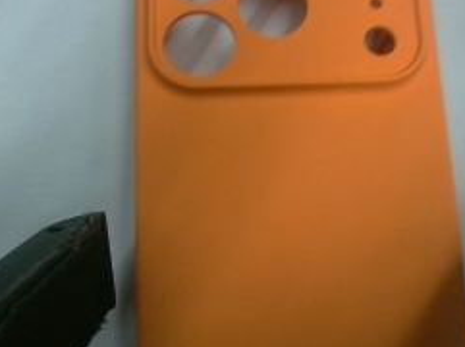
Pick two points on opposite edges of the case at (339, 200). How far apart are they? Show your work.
Actual size ~ 7.2 cm
Edges: (138, 202), (455, 199)
Size in the image = sqrt((455 - 138)**2 + (202 - 199)**2) = 317 px
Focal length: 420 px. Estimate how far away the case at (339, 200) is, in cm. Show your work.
Distance from the camera = focal length * actual size / size in the image = 420 * 7.2 / 317 = 9.5 cm
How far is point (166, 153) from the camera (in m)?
0.10
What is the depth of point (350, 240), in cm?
9.4
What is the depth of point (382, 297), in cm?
9.3
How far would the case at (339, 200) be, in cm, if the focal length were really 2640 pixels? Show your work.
Distance from the camera = focal length * actual size / size in the image = 2640 * 7.2 / 317 = 60.0 cm
